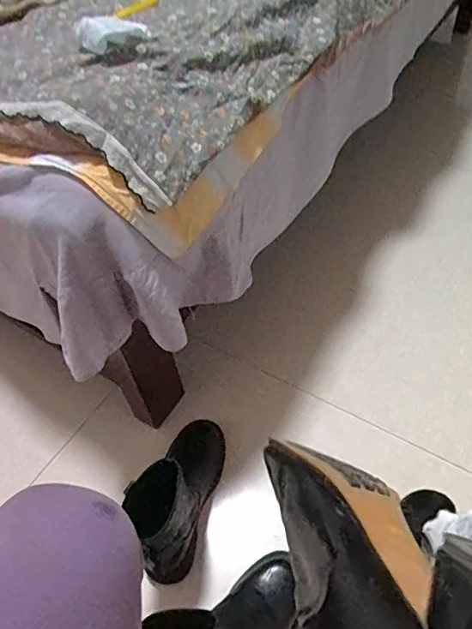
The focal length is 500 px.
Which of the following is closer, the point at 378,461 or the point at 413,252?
the point at 378,461

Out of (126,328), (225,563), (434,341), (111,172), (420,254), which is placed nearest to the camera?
(111,172)

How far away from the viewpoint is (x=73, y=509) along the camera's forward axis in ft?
1.137

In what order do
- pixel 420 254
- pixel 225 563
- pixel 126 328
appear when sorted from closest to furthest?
pixel 126 328 → pixel 225 563 → pixel 420 254

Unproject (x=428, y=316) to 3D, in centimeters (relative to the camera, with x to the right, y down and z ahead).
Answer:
(42.0, 0.5, 108.9)

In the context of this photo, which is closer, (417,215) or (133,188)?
(133,188)

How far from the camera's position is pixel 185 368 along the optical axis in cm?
99.6

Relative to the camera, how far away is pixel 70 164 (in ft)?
1.833

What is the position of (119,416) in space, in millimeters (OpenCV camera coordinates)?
(-233, 204, 1001)

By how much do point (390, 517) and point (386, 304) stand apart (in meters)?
0.846

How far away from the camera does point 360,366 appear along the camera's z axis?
1027mm

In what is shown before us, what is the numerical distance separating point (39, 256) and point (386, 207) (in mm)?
844

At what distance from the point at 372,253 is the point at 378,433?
1.503ft

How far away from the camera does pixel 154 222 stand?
576 millimetres

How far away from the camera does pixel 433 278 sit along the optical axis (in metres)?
1.137

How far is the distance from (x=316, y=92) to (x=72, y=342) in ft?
1.695

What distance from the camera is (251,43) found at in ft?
2.152

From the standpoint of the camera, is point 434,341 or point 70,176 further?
point 434,341

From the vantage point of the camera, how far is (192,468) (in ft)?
2.841

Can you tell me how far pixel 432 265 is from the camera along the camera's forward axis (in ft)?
3.779

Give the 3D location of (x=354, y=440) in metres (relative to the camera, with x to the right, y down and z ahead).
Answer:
(0.219, 0.233, 0.929)

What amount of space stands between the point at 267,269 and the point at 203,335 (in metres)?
0.207

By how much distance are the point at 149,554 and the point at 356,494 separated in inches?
18.88
